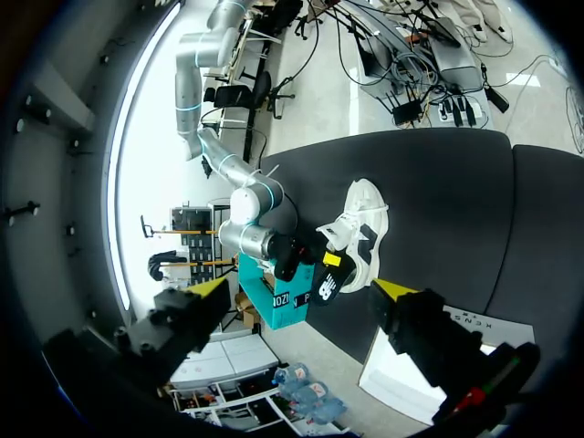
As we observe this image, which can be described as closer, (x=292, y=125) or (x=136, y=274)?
(x=292, y=125)

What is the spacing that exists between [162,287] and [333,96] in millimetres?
3984

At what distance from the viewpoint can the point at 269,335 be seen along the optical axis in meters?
2.795

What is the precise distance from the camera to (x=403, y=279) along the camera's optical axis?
394mm

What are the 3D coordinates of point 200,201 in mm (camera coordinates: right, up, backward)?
(-1649, 226, -3003)

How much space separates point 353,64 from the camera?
1333mm

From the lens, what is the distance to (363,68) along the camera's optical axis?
87.9cm

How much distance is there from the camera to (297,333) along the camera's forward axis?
6.919 ft

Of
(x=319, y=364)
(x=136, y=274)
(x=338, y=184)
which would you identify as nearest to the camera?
(x=338, y=184)

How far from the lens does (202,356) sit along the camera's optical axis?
2.191 m

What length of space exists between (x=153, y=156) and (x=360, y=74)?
10.410ft

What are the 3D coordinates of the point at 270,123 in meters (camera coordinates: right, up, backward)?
(-0.400, 1.403, -2.723)

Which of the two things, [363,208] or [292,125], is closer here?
[363,208]

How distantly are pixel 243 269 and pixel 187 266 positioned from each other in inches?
97.63

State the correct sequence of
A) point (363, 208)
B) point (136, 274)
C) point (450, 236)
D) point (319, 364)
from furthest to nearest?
1. point (136, 274)
2. point (319, 364)
3. point (363, 208)
4. point (450, 236)

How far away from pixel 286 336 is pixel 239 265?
6.651ft

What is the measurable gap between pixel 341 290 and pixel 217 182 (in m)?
3.149

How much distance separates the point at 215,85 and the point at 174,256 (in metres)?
2.936

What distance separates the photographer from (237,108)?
316.1 centimetres

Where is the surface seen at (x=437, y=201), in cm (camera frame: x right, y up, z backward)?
(30.3, 2.8, -33.1)

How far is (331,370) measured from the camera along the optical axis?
1.574 metres

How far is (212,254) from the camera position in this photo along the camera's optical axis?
2.873m

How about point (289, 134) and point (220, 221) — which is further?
point (220, 221)
